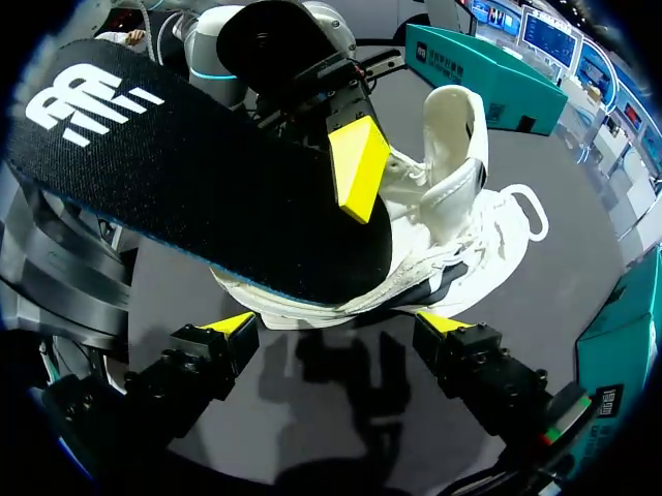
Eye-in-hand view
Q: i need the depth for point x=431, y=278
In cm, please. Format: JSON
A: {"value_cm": 13.0}
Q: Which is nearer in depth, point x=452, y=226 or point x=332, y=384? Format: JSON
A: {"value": "point x=452, y=226"}
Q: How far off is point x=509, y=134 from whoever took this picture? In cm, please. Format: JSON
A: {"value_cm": 30.2}
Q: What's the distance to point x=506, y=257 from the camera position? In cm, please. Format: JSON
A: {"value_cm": 14.9}
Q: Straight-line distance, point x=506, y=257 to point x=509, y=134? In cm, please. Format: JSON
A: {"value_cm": 33.9}
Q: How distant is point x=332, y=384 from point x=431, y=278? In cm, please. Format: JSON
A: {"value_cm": 12.7}
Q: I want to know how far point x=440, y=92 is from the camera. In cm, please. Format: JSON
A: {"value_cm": 8.4}
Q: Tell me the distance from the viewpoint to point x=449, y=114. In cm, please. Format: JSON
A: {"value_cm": 9.0}
